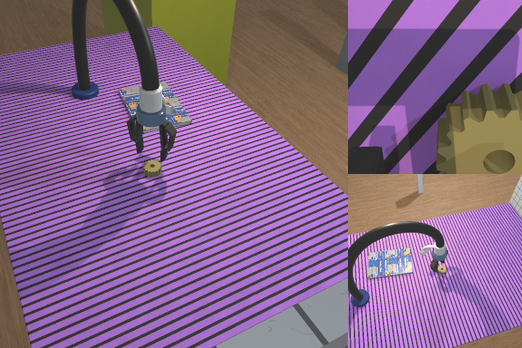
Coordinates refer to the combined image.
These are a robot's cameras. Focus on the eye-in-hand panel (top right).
1. Need depth of the spot at <380, 18> from the camera. Measure in inches.
5.0 inches
2. Need to know the nearer one: the gear @ <494, 132> or the spot at <378, 124>.
The gear @ <494, 132>
3. How far is the gear @ <494, 132> from the spot at <474, 169>? Measure in inches.
0.8 inches
4. Please tell me the depth of the spot at <354, 52> as seen from the camera. Measure in inches.
5.3 inches
5. For this image, determine the depth of the spot at <504, 173>. Measure in inches.
5.4 inches
6. What's the z-distance of the spot at <477, 139> from the camera? Measure in inches.
5.1 inches
7. Guess how far the spot at <474, 169> is from the lens. Measure in inches.
5.4 inches
